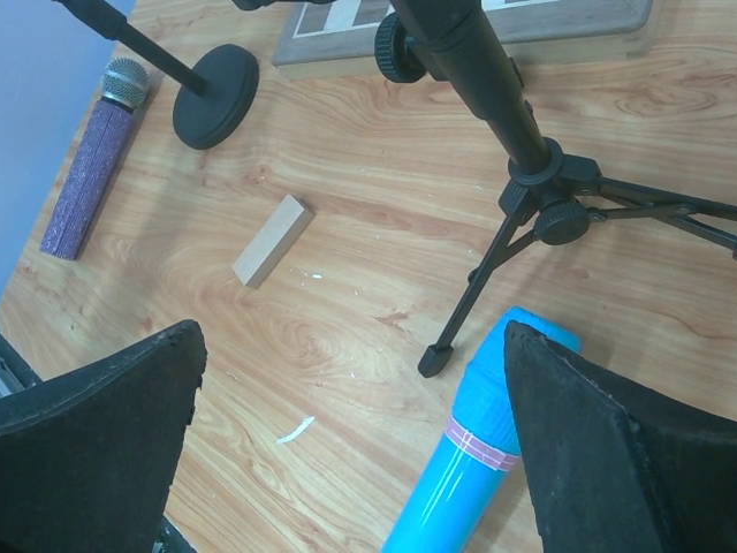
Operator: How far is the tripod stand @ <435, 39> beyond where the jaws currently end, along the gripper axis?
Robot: 2.1 inches
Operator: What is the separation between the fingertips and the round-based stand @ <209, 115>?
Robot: 15.3 inches
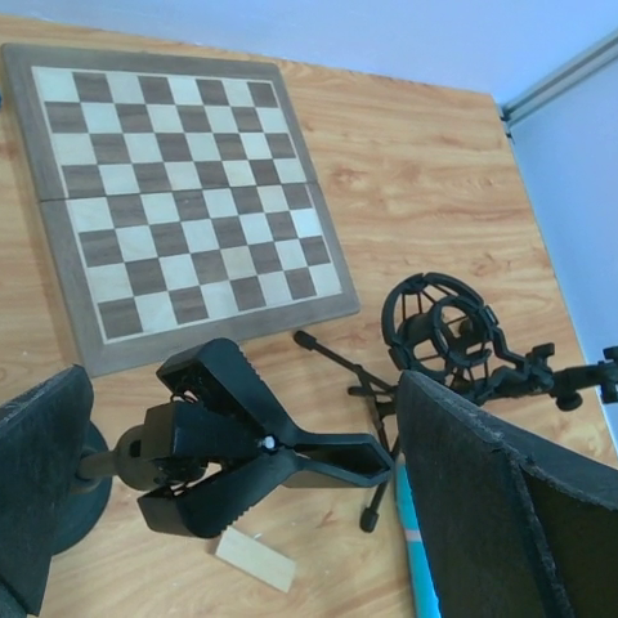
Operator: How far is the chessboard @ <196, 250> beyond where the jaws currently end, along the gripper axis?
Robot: 10.7 inches
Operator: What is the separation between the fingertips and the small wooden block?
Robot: 13.6 inches
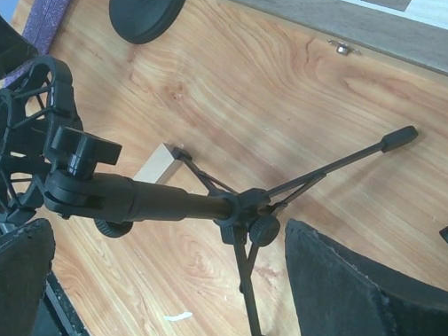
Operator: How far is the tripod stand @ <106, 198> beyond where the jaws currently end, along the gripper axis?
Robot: 0.6 inches
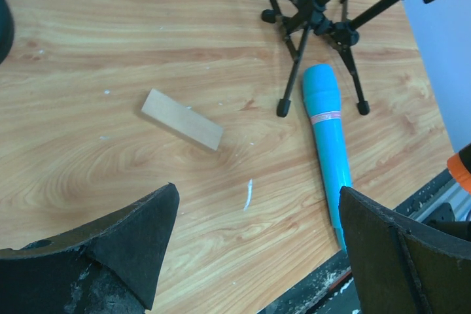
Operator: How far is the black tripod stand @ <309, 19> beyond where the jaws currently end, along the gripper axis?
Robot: 9.4 inches
